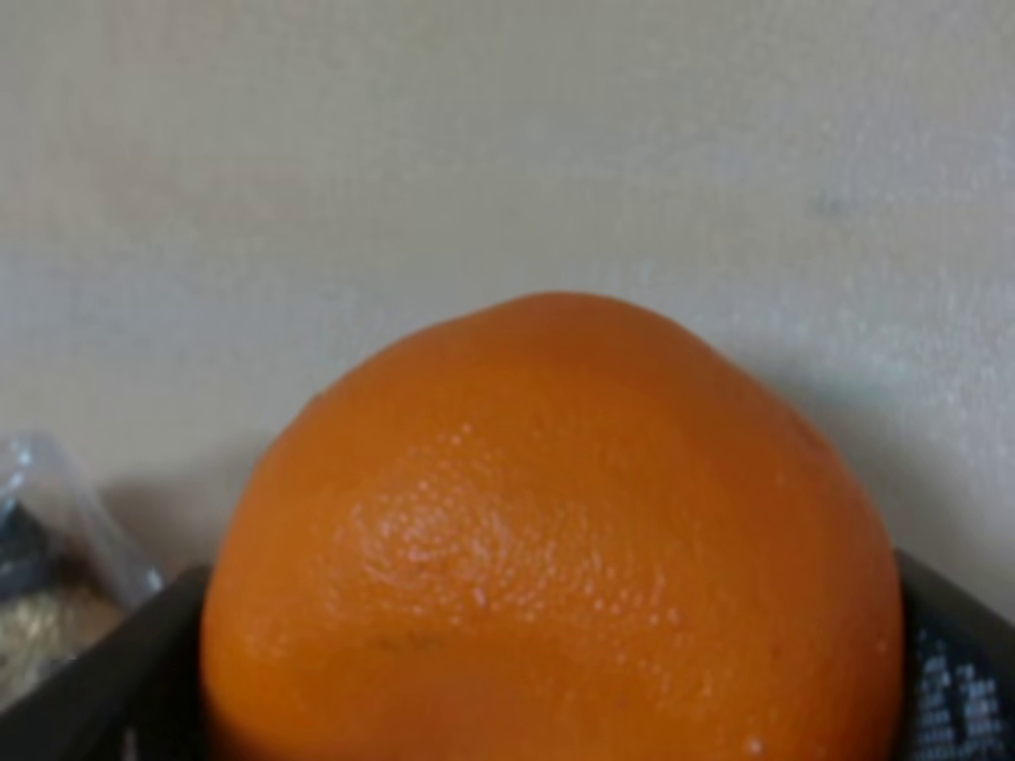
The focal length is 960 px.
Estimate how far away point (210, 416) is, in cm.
16.3
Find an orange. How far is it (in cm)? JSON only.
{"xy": [546, 539], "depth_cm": 8.0}
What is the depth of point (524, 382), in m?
0.085
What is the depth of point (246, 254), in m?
0.166
